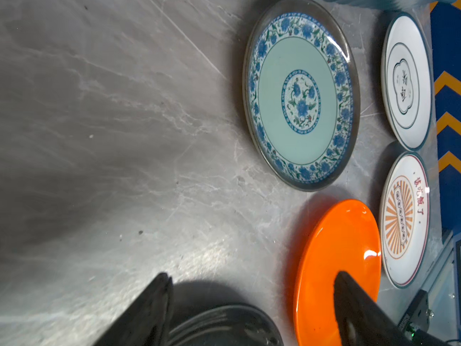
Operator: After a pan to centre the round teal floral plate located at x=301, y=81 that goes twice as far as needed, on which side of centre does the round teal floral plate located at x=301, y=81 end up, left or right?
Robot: Left
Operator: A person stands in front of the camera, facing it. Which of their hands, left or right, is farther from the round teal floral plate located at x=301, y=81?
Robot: Right
